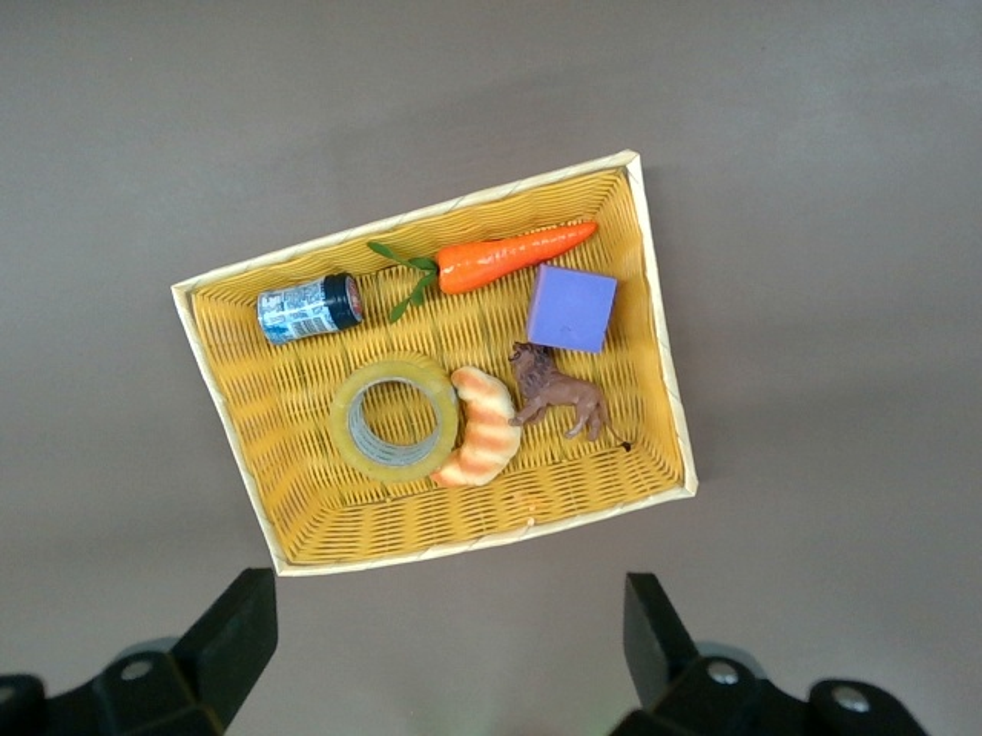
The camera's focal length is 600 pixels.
Could you estimate how far the small bottle is from the gripper's fingertips in each direction? Please give signed x, y, z in cm, where the axes are x forward, y left, z up.
Answer: (33.2, 13.0, 11.4)
Could you estimate the x, y, z coordinates of the tape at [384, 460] relative to the camera? I'd like them in cm, and the axes are x forward, y left, z up.
Answer: (53.4, 9.9, -8.1)
how far away is the croissant from the gripper's fingertips in x, y and z? use cm and camera axes x forward, y left, z up, measuring from the fingertips.
Answer: (36.8, -0.9, -0.3)
